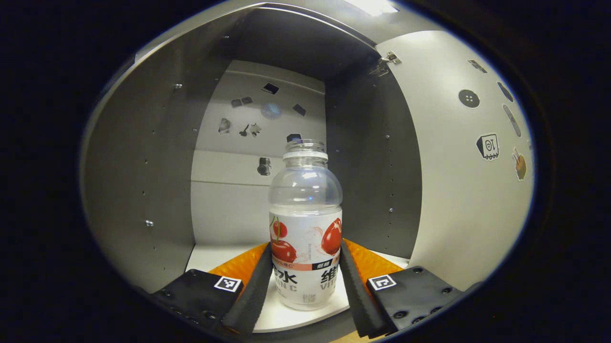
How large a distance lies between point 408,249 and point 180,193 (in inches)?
16.54

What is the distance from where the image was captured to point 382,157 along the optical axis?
27.5 cm

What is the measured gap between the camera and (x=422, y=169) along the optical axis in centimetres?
19.2

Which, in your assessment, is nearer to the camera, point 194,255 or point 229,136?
point 194,255

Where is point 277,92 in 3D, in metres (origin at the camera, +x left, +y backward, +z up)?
(0.081, -0.392, 0.274)

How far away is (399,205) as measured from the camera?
229 mm

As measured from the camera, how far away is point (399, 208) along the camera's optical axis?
0.228 meters

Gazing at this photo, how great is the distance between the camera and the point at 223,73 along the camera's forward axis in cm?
31.2

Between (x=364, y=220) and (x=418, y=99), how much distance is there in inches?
11.72

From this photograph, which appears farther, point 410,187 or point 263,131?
point 263,131

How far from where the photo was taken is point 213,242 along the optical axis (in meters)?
0.269

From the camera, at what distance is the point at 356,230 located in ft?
1.020

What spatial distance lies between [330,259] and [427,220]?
0.593 feet

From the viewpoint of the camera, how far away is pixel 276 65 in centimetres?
39.1

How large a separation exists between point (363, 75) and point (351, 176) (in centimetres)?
32.4

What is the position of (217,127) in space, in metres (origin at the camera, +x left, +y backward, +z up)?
(0.206, -0.308, 0.124)

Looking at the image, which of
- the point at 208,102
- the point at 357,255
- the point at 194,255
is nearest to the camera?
the point at 357,255

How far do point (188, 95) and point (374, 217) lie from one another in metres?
0.427

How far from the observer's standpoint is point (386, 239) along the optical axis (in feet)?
0.778

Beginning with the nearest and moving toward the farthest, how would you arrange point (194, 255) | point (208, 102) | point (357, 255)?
point (357, 255) < point (194, 255) < point (208, 102)

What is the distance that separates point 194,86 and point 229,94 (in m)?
0.170

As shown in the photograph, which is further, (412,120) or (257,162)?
(257,162)

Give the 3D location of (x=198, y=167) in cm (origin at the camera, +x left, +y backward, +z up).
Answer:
(22.7, -27.1, 1.4)
